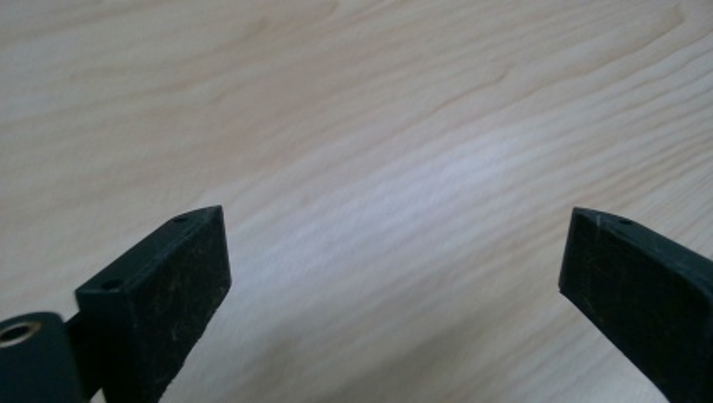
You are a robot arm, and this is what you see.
**Which would the camera see as farther away: the spot at (74,215) or the spot at (337,383)?**
The spot at (74,215).

**What's the z-distance of the spot at (288,205) from the camera? (in inches)**
Around 5.7 inches.

**From the camera, how far is the spot at (384,36)? (in inches)**
Around 7.7 inches.

**Please tell me the depth of the spot at (379,17) as seen from the camera. (in inches)**
Around 8.0 inches.

**If I'm looking through this camera, how far away is the spot at (708,120)? (in inches)**
Around 6.7 inches.

**Work out how far the spot at (337,383) is from the spot at (288,205). (in inches)**
Around 2.6 inches.

